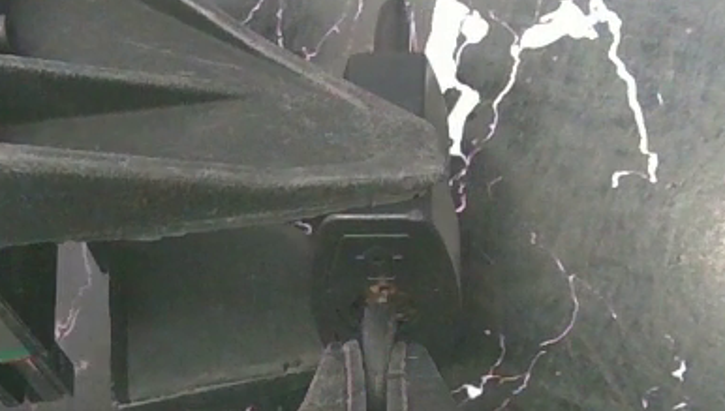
Operator: What depth would a depth sensor at the camera report for the key at pixel (380, 334)? Roughly is fine.
Robot: 6 inches
Operator: 10 inches — is pixel (83, 199) closer than that to the camera? Return a boolean.
Robot: True
Operator: Straight-line distance, the key at pixel (380, 334) to pixel (145, 167)? Roughly is fine.
Robot: 2 inches
